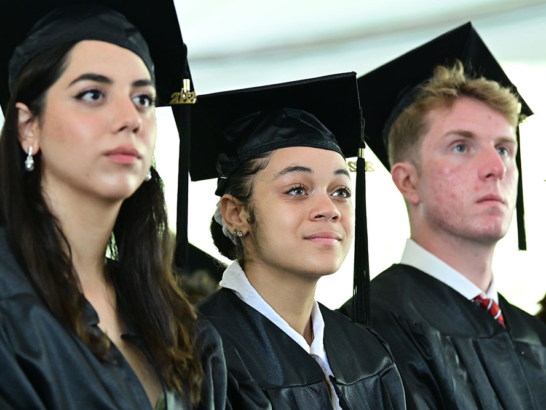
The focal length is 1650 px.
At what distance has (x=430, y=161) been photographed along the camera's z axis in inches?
233

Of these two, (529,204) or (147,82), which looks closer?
(147,82)

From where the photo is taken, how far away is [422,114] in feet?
19.9

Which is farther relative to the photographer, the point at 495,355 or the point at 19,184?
the point at 495,355

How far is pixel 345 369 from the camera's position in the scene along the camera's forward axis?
468cm

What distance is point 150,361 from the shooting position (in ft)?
12.2

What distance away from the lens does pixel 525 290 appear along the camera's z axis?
925 cm

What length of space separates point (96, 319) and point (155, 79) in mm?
1037

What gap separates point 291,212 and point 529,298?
191 inches

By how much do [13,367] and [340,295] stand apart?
6021mm

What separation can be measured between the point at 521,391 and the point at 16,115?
95.5 inches

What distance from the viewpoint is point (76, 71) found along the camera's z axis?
3.61 metres

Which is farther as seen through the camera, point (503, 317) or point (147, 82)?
point (503, 317)

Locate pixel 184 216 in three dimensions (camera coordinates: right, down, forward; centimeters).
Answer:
(-23, 3, 434)

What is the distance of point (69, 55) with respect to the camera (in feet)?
12.0

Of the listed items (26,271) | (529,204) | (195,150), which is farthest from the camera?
(529,204)

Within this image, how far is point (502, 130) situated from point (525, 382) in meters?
0.95

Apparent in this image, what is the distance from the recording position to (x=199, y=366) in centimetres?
385

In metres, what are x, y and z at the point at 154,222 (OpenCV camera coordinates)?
(-0.29, 0.04, 4.10)

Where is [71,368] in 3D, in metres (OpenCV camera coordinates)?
(-0.40, 0.33, 3.29)

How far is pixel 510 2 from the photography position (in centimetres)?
948

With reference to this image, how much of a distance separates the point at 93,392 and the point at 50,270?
0.33 metres

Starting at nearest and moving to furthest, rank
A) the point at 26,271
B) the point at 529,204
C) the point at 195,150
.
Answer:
1. the point at 26,271
2. the point at 195,150
3. the point at 529,204
